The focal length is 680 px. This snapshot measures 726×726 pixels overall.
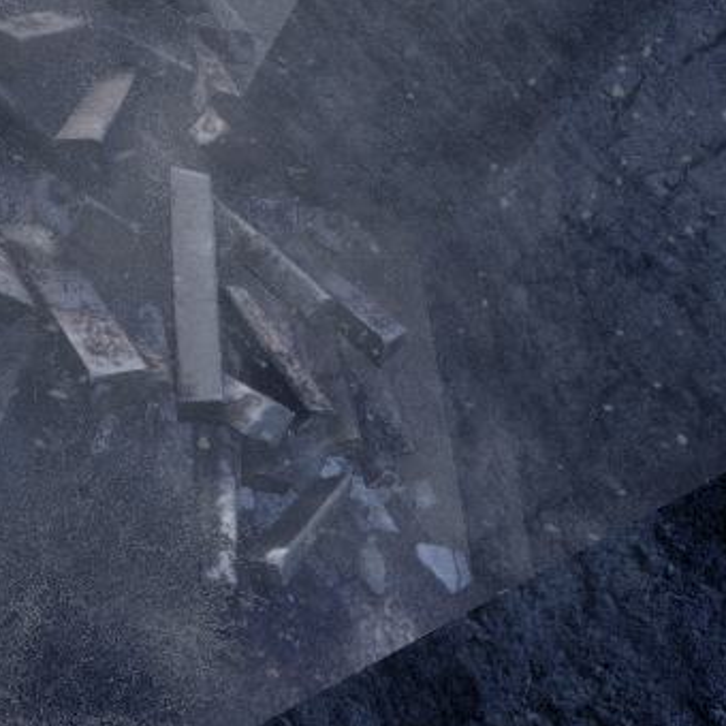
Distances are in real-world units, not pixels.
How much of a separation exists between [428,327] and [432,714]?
3.37m

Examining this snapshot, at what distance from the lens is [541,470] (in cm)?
410

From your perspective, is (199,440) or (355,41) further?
(355,41)

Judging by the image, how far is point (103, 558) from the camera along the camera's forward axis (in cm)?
285

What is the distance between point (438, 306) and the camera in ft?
15.4

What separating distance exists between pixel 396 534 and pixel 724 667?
10.6ft

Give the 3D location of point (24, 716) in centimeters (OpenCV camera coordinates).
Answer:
(-117, 124, 235)

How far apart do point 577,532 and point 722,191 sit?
2005mm

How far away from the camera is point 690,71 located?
11.8 feet

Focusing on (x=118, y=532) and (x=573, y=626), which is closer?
(x=573, y=626)

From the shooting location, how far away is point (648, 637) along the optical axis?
3.94 feet

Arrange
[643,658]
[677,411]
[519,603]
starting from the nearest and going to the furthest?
[643,658] < [519,603] < [677,411]

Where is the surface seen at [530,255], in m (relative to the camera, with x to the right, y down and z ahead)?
(1.04, -0.63, 4.21)

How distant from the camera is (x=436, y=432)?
467cm

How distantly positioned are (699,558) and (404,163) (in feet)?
12.5

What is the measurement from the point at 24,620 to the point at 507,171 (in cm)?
350

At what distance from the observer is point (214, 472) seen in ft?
11.5

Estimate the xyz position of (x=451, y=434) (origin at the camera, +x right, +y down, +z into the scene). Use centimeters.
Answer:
(62, 51, 458)

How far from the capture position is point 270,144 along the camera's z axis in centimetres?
483

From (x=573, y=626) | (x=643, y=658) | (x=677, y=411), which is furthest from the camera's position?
(x=677, y=411)

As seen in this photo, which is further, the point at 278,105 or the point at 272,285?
the point at 278,105

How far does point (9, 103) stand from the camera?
3.66 meters

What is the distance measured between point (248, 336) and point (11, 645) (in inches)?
81.5
